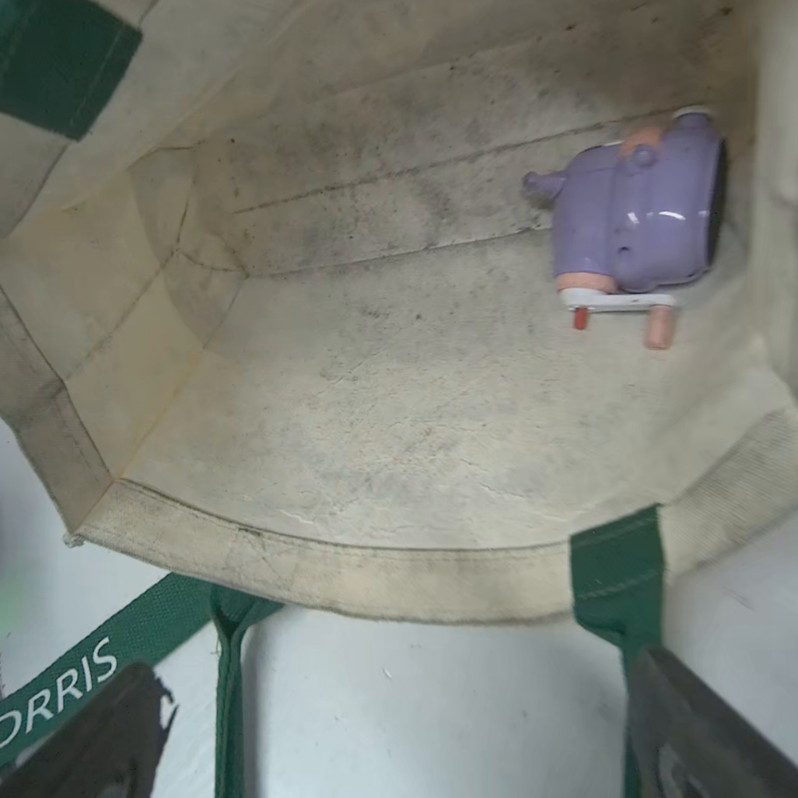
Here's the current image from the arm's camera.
so is the bag at <232, 283> left of the tool tip or what -> yes
What is the forward (approach-axis) distance from the jaw tips to the bag at <232, 283>, in cm? -> 28.9
